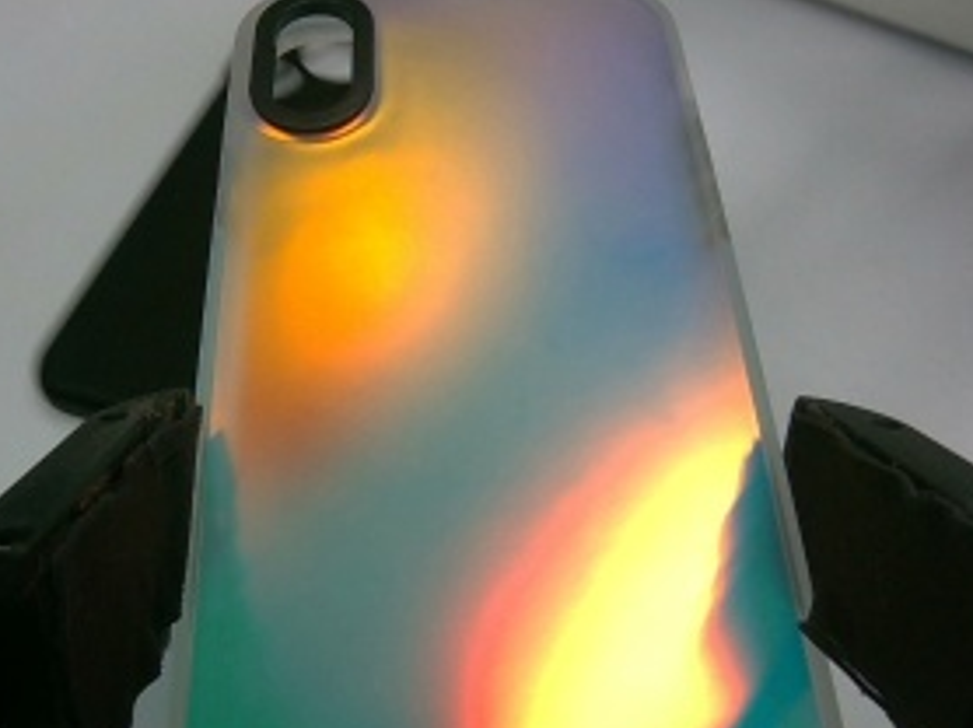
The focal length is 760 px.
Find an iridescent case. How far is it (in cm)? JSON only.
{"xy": [495, 652], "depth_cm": 7.9}
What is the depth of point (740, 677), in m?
0.078
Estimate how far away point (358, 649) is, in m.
0.079
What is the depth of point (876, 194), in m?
0.202
